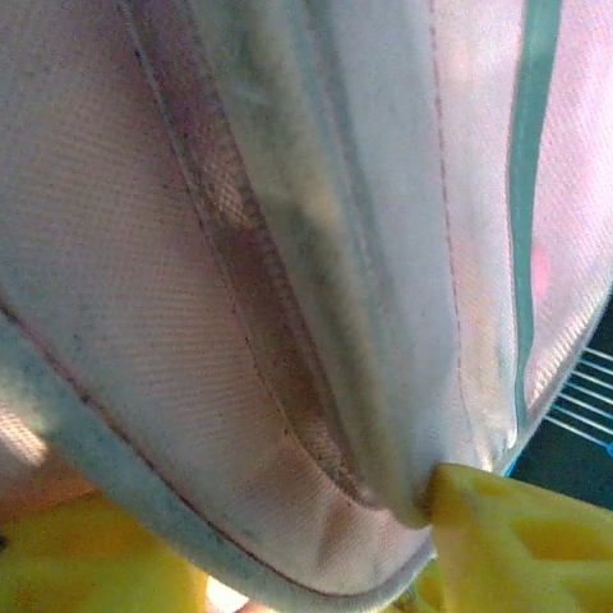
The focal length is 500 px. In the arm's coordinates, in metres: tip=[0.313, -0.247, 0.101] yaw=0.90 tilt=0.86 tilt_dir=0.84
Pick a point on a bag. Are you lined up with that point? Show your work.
Bag: pixel (258, 261)
Spot straight below the gripper: (323, 488)
Error right in the picture ≈ -0.007 m
Error up in the picture ≈ 0.048 m
Picture right, in the arm's axes = (cos(yaw), sin(yaw)) = (cos(0.90), sin(0.90)) = (0.622, 0.783)
Picture up, in the arm's axes = (-sin(yaw), cos(yaw)) = (-0.783, 0.622)
Move = error right × picture right + error up × picture up = -0.007 × (0.622, 0.783) + 0.048 × (-0.783, 0.622) = (-0.042, 0.024) m
Target = tip + move = (0.313, -0.247) + (-0.042, 0.024) = (0.271, -0.223) m
Length of the move = √((-0.042)² + 0.024²) = 0.048 m
Lined up (within 0.02 m)? 0.048 ≥ 0.02, so no
